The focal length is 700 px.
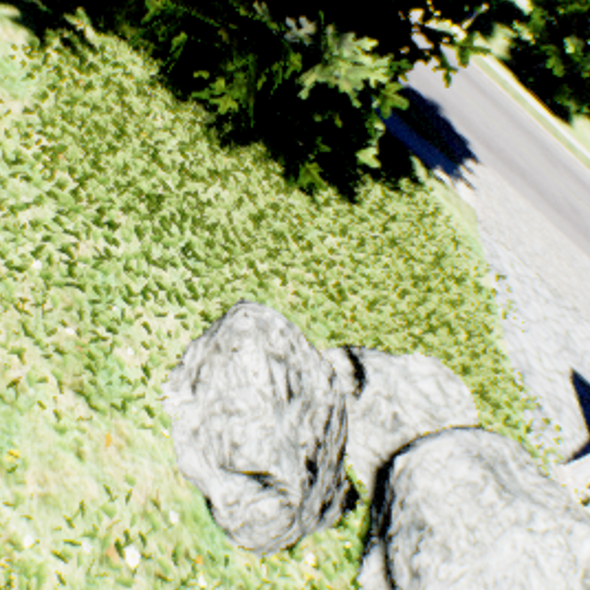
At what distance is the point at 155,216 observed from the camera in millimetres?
6573

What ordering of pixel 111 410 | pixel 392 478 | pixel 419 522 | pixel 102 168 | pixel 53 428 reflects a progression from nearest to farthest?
1. pixel 53 428
2. pixel 111 410
3. pixel 419 522
4. pixel 392 478
5. pixel 102 168

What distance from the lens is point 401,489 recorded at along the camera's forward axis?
5.62 m

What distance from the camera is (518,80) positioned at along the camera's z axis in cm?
2979

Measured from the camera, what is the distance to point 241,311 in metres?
5.72

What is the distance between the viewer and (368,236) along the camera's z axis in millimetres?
9885

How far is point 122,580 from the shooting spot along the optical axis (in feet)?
13.7

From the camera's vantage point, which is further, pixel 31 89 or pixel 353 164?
pixel 353 164

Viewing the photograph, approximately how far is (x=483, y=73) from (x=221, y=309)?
20707 mm

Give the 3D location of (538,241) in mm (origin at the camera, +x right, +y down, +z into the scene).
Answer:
(4872, -1207, 15772)

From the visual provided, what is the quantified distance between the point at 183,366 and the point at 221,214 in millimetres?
2293

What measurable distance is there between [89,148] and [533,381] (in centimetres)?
741

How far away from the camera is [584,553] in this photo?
5.48 m

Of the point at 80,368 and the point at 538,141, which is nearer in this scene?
the point at 80,368

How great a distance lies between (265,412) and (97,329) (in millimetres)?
1389

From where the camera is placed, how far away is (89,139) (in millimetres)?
6460

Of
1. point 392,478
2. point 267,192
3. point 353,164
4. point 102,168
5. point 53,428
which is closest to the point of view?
point 53,428

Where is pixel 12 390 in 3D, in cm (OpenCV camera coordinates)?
(-184, 61, 435)

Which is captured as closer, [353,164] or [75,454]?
[75,454]

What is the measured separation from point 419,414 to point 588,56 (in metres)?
24.9

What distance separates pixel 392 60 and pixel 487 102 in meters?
14.4

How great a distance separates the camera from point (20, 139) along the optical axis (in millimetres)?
5769

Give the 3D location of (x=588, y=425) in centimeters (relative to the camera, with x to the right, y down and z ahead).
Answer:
(413, 184, 1143)
